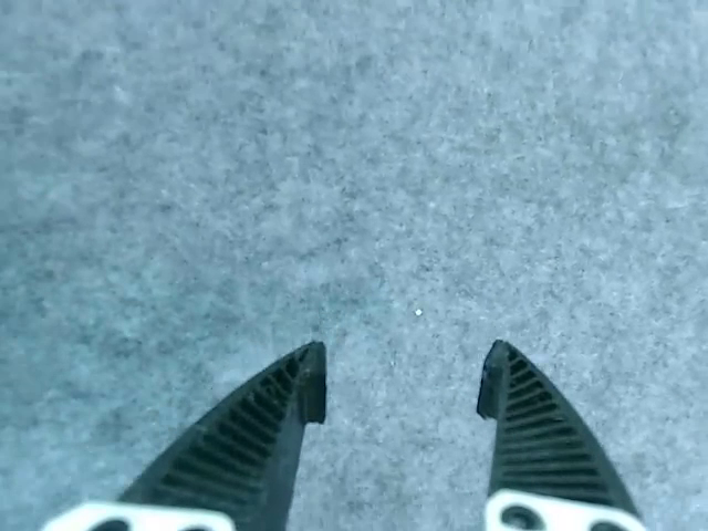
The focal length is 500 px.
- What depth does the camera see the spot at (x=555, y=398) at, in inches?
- 3.9 inches
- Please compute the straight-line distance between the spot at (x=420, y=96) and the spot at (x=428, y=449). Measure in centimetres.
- 11.1 centimetres
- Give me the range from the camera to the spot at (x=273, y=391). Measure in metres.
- 0.106 metres
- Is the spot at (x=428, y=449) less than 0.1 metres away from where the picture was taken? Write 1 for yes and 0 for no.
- 0
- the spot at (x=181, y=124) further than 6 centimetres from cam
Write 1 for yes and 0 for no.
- 1
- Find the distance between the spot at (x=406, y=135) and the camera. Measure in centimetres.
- 15.7 centimetres
